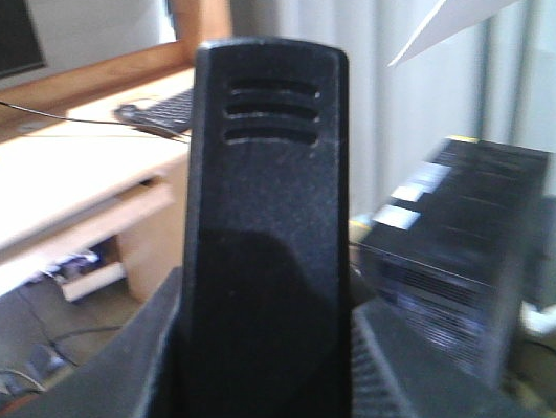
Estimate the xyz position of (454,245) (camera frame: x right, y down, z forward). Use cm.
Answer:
(31.5, 6.4, 94.7)

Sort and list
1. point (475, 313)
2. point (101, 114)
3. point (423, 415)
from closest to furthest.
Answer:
point (423, 415)
point (475, 313)
point (101, 114)

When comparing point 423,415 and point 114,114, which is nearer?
point 423,415

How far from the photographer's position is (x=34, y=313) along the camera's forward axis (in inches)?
68.98

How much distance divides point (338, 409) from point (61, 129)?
49.58 inches

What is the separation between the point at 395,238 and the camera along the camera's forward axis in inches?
38.80

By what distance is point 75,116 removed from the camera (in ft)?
4.201

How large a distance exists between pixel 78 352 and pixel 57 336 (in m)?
0.117

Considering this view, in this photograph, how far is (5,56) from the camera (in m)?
1.038

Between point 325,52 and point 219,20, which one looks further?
point 219,20

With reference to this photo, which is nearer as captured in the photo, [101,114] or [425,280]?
[425,280]

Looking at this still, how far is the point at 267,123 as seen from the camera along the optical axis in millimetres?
100

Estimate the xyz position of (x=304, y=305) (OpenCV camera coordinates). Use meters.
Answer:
(0.005, 0.018, 0.098)

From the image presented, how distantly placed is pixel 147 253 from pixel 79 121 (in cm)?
48.5

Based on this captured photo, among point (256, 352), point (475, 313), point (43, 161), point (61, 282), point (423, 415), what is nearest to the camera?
point (423, 415)

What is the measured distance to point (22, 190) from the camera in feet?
3.146

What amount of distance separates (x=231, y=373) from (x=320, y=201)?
36 mm

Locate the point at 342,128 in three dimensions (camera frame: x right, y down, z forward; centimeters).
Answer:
(1.3, -1.6, 10.2)

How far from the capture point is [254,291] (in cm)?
9.8

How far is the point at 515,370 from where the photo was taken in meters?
1.307

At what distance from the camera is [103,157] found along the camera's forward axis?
1.064 meters

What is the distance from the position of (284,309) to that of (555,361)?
56.23 inches
